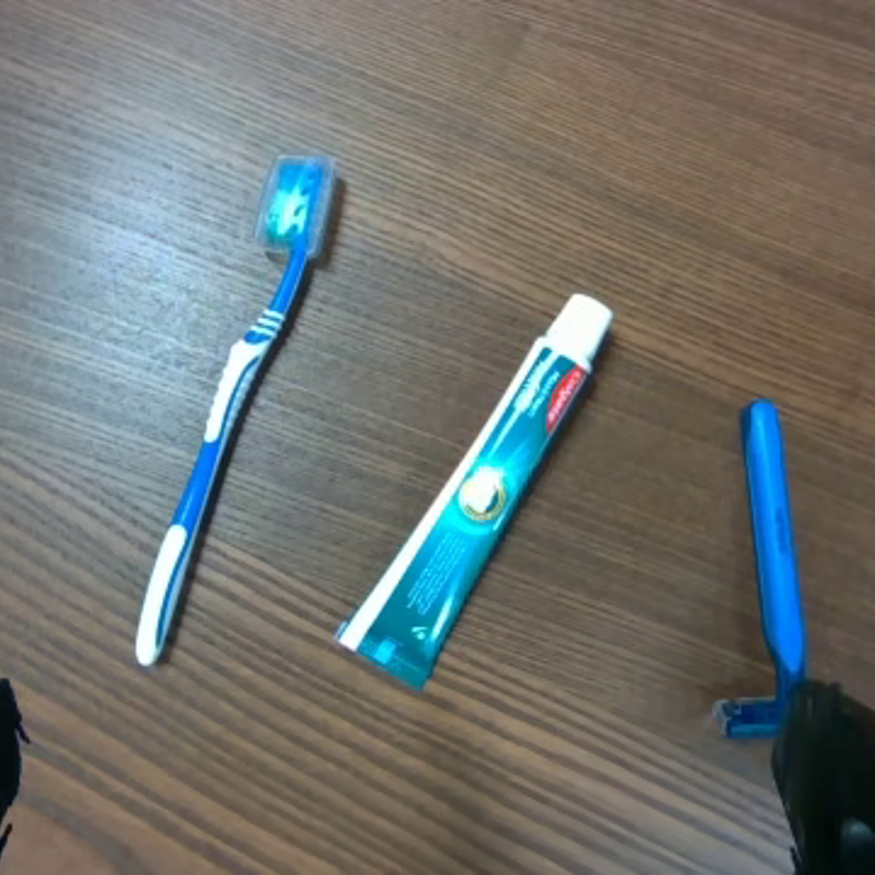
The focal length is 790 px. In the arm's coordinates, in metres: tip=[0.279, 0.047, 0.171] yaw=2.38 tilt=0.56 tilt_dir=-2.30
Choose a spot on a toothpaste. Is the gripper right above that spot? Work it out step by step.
Toothpaste: pixel (392, 633)
Spot straight below the gripper: (408, 592)
Offset right in the image: about -0.005 m
Offset up in the image: about -0.015 m
Image right, in the arm's axes = (cos(yaw), sin(yaw)) = (cos(2.38), sin(2.38)) = (-0.724, 0.690)
Image up, in the arm's axes = (-sin(yaw), cos(yaw)) = (-0.690, -0.724)
Move = offset right * image right + offset up * image up = -0.005 * (-0.724, 0.690) + (-0.015) * (-0.690, -0.724) = (0.014, 0.007) m
Target = tip + move = (0.279, 0.047) + (0.014, 0.007) = (0.293, 0.054) m
Length of the move = sqrt(0.014^2 + 0.007^2) = 0.016 m
Lined up (within 0.02 m)? 0.016 < 0.02, so yes
